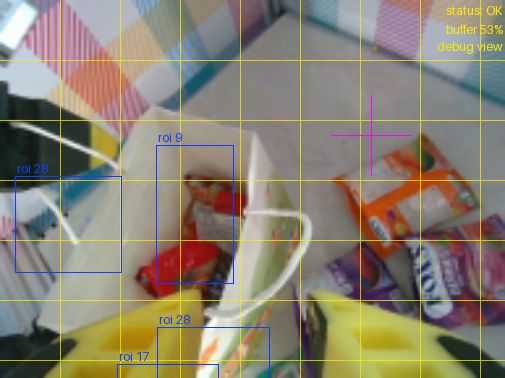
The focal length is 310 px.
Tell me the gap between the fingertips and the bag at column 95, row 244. 21.2 cm.
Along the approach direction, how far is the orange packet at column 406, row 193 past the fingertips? 31.7 cm more.
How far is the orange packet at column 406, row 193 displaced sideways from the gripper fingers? Close to 21.7 cm to the right.
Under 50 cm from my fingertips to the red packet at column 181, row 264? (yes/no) yes
